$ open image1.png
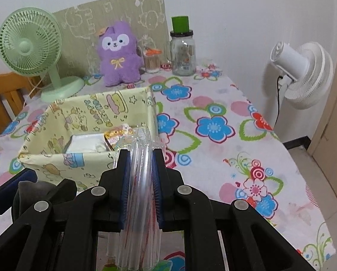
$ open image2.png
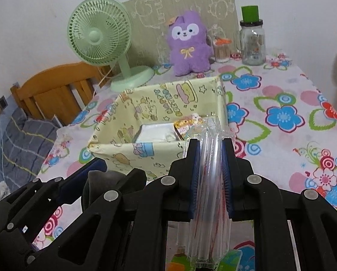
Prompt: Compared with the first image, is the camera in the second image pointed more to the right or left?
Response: left

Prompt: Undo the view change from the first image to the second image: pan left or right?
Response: right

